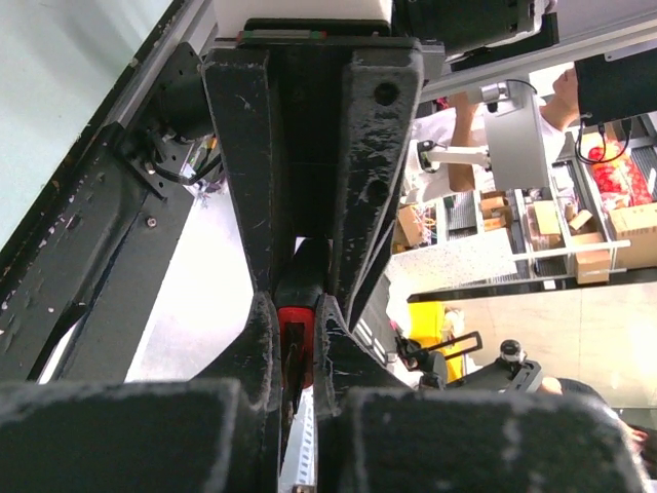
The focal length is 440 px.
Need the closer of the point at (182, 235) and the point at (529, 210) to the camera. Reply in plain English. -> The nearer to the camera, of the point at (182, 235) and the point at (529, 210), is the point at (182, 235).
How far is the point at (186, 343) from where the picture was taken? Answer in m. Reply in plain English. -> Seen from the camera, the point at (186, 343) lies at a depth of 0.452 m.
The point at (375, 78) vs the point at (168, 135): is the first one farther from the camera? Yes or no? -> no
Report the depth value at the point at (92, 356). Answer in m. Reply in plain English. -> Seen from the camera, the point at (92, 356) lies at a depth of 0.344 m.
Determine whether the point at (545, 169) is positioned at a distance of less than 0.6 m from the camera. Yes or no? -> no
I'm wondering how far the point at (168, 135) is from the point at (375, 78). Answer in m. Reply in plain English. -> As the crow flies, the point at (375, 78) to the point at (168, 135) is 0.374 m.
